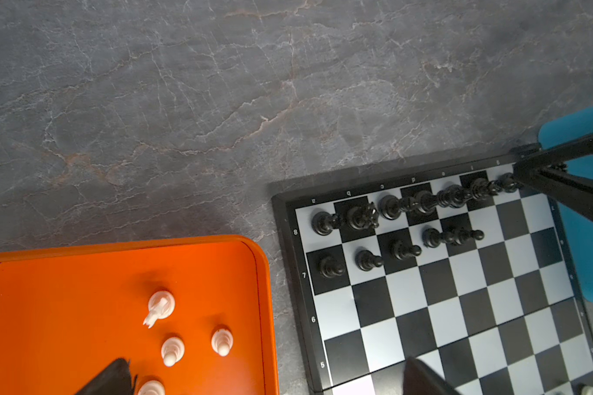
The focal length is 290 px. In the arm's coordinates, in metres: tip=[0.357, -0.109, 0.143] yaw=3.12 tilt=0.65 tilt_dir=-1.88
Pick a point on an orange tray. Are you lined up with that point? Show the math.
Orange tray: at (15, 324)
Going straight down, the gripper lands at: (229, 305)
Error right in the image ≈ -0.141 m
Error up in the image ≈ -0.007 m
Image right, in the arm's axes = (cos(yaw), sin(yaw)) = (cos(3.12), sin(3.12)) = (-1.000, 0.022)
Image up, in the arm's axes = (-sin(yaw), cos(yaw)) = (-0.022, -1.000)
Move = error right × image right + error up × image up = -0.141 × (-1.000, 0.022) + (-0.007) × (-0.022, -1.000) = (0.141, 0.004) m
Goal = tip + move = (0.357, -0.109) + (0.141, 0.004) = (0.498, -0.105) m
Distance to move = √(0.141² + 0.004²) = 0.141 m
Lined up (within 0.02 m)? 0.141 ≥ 0.02, so no
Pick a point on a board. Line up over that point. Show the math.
Board: at (478, 308)
Going straight down, the gripper lands at: (229, 305)
Error right in the image ≈ 0.213 m
Error up in the image ≈ -0.008 m
Image right, in the arm's axes = (cos(yaw), sin(yaw)) = (cos(3.12), sin(3.12)) = (-1.000, 0.022)
Image up, in the arm's axes = (-sin(yaw), cos(yaw)) = (-0.022, -1.000)
Move = error right × image right + error up × image up = 0.213 × (-1.000, 0.022) + (-0.008) × (-0.022, -1.000) = (-0.213, 0.013) m
Goal = tip + move = (0.357, -0.109) + (-0.213, 0.013) = (0.144, -0.096) m
Distance to move = √((-0.213)² + 0.013²) = 0.213 m
Lined up already (within 0.02 m)? 0.213 ≥ 0.02, so no
